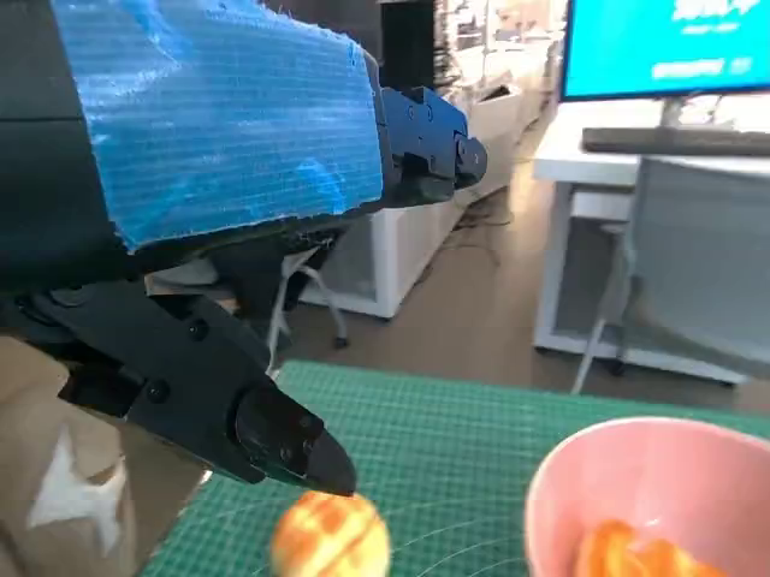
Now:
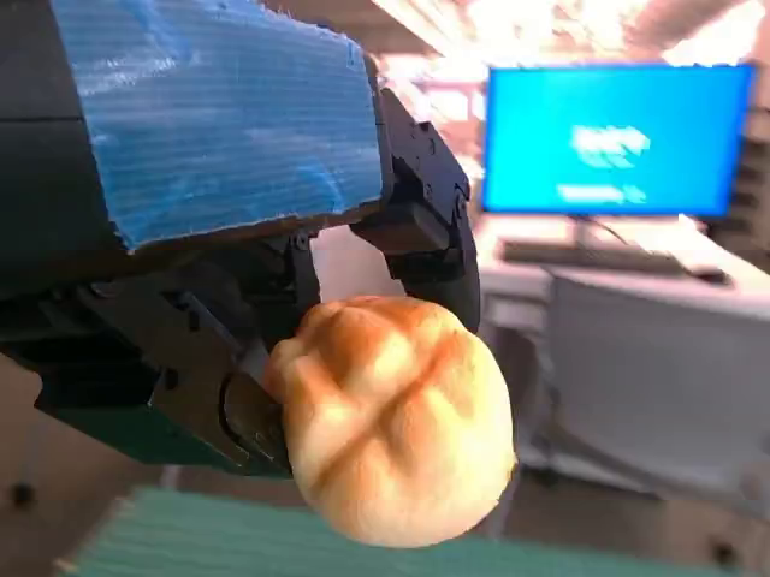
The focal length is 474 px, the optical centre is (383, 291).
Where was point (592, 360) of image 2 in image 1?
[681, 246]
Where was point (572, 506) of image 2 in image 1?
[642, 392]
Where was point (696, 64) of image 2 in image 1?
out of view
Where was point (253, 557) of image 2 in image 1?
[392, 411]
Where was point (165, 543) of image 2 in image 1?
[316, 401]
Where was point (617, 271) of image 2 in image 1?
[711, 153]
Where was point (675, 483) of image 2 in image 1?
[758, 367]
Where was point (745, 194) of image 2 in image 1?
out of view
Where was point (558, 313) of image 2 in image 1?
[647, 200]
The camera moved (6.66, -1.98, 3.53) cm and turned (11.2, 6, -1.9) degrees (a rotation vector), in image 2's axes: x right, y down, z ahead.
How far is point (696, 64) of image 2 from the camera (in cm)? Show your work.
In image 1: out of view, so can't triangulate
Estimated depth ≈ 103.4 cm
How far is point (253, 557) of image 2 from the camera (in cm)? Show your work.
In image 1: (392, 411)
Lens distortion: small
Without the rotation = (392, 411) rotated by (-11.2, -6, 1.9) degrees = (335, 516)
Disparity in x = 335 − 253 = 82 px
Pixels from centre = 335 − 383 = -48 px
Depth = (focal length × move right − pixels from centre × move ahead) ÷ disparity = (474 × 6.66 − (-48) × 3.53) ÷ 82 = (3156.84 − (-169.44)) ÷ 82 = 3326.28 ÷ 82 = 40.6 cm
